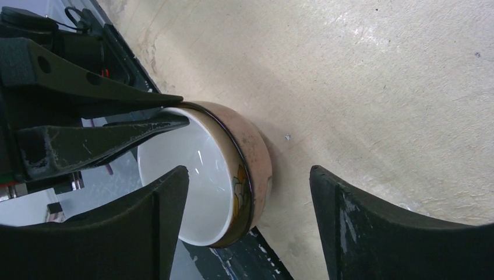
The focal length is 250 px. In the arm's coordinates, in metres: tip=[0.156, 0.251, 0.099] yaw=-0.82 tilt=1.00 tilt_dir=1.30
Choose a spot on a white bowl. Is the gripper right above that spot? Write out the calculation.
White bowl: pixel (186, 147)
Going straight down, the gripper lands at: (314, 154)
Error right in the picture ≈ -0.099 m
Error up in the picture ≈ 0.005 m
Picture right, in the arm's axes = (cos(yaw), sin(yaw)) = (cos(-0.82), sin(-0.82)) = (0.682, -0.731)
Picture up, in the arm's axes = (-sin(yaw), cos(yaw)) = (0.731, 0.682)
Move = error right * picture right + error up * picture up = -0.099 * (0.682, -0.731) + 0.005 * (0.731, 0.682) = (-0.064, 0.076) m
New position = tip + move = (0.156, 0.251) + (-0.064, 0.076) = (0.092, 0.327) m
Distance to move = sqrt((-0.064)^2 + 0.076^2) = 0.099 m
Lined up (within 0.02 m)? 0.099 >= 0.02, so no
